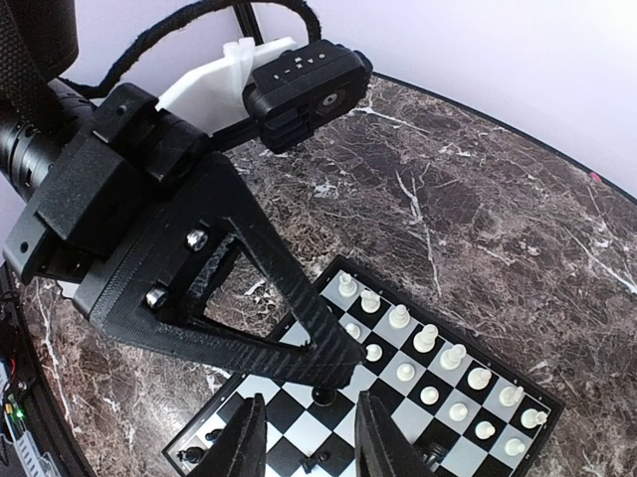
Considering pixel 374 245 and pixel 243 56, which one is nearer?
pixel 243 56

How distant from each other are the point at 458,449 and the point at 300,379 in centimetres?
23.5

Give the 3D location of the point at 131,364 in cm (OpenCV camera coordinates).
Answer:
(-21.2, 15.0, 35.2)

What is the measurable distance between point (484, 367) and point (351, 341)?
23.4cm

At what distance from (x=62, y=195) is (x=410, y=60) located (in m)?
0.561

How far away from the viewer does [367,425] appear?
78 millimetres

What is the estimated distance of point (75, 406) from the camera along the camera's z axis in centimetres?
33.2

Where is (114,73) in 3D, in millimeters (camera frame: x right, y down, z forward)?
(-82, -70, 117)

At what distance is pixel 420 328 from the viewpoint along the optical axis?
299 millimetres

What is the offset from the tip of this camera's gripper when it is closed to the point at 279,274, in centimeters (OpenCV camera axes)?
(-0.9, -4.1, 0.8)

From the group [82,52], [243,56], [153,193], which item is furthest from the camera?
[82,52]

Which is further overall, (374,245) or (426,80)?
(426,80)

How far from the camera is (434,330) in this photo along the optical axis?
263mm

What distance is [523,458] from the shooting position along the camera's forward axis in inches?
8.51

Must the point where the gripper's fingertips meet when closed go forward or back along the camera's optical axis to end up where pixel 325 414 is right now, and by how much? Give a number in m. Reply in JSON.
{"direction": "forward", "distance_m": 0.182}

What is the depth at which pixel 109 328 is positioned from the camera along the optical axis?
0.278ft

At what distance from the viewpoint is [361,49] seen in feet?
1.803

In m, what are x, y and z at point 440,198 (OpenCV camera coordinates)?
(0.157, -0.049, 0.385)

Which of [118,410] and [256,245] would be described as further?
[118,410]

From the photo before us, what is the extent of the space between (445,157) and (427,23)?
0.214 m

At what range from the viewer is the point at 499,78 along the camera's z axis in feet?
1.325

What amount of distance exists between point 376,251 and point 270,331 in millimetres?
142

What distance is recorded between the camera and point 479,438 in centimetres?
23.6

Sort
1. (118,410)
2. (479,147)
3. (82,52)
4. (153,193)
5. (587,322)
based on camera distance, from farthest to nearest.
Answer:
(82,52) > (479,147) > (118,410) > (587,322) > (153,193)

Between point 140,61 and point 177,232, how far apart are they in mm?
652

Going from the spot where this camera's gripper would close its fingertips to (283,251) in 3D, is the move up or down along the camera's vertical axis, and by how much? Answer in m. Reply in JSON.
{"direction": "up", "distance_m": 0.048}

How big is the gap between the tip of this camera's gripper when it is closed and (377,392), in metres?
0.211
